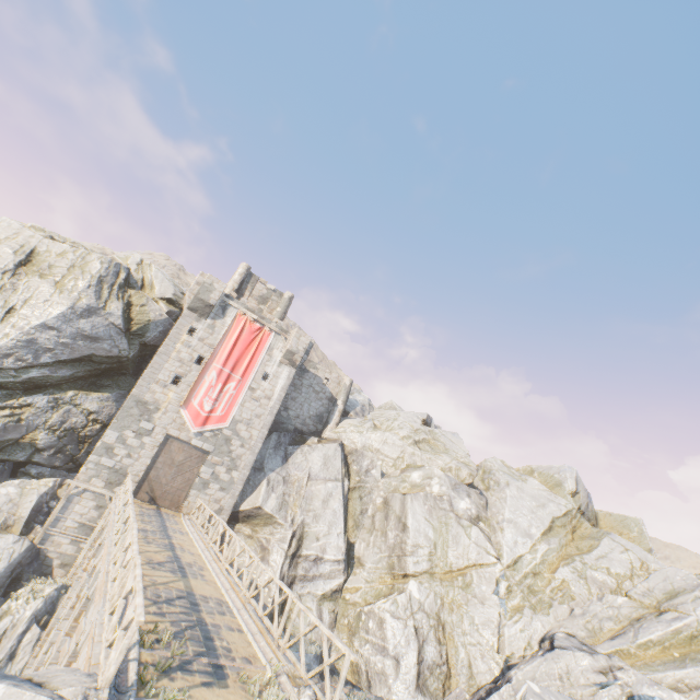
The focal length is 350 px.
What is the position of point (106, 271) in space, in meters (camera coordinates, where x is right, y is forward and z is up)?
(-16.07, 23.11, 5.16)

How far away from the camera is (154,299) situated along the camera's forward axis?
85.7ft

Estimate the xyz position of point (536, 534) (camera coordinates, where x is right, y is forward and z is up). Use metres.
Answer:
(11.86, 22.27, -11.72)

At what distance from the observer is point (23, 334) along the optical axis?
18.9m

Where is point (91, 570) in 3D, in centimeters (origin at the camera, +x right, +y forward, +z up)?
(-1047, 1417, -892)

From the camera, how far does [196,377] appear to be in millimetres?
23406

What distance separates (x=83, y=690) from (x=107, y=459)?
18.4 metres

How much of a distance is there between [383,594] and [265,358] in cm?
1737

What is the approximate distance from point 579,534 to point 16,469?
1366 inches

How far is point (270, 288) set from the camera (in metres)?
33.4

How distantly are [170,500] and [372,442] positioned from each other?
15839 mm

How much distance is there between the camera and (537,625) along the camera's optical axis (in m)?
18.3

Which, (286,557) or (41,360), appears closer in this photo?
(41,360)

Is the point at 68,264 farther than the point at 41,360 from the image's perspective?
Yes

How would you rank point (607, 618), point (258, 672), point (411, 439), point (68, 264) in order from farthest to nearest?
point (411, 439) > point (68, 264) > point (607, 618) > point (258, 672)

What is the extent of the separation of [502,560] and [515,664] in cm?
483

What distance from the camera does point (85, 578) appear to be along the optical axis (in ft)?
46.1

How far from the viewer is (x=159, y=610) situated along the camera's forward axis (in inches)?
343

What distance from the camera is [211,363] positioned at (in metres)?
24.2

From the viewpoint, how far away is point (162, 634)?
7.56m

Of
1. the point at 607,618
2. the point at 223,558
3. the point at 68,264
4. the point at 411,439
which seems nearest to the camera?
the point at 223,558

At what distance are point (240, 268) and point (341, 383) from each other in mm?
14053
